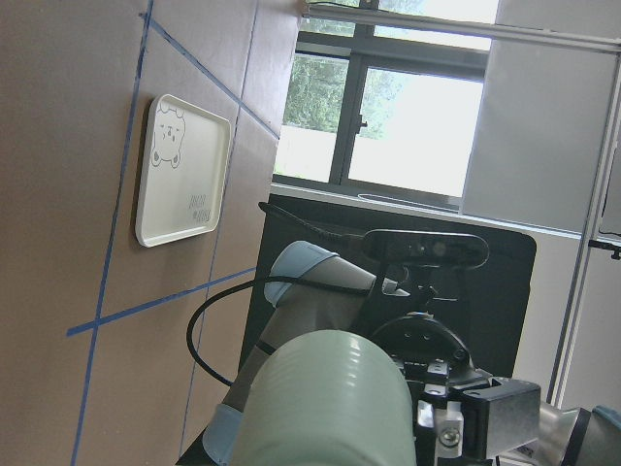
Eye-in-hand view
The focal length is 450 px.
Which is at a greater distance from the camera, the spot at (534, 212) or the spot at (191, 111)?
spot at (534, 212)

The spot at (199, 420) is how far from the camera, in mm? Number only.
1090

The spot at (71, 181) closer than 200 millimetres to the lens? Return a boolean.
false

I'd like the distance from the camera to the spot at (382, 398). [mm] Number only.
145

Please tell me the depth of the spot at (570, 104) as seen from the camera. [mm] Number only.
2412

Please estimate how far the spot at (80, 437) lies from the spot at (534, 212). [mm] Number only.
2427

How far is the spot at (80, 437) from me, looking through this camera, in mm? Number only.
592

